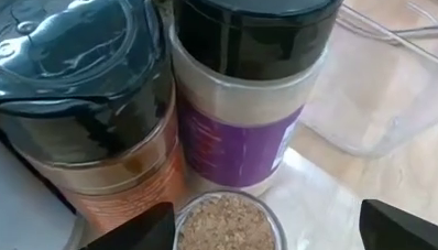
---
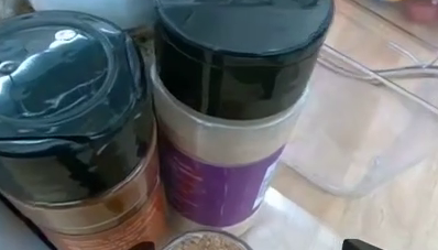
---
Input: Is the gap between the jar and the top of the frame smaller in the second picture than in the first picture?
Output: no
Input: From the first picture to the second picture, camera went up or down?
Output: up
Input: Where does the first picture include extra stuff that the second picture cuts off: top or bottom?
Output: bottom
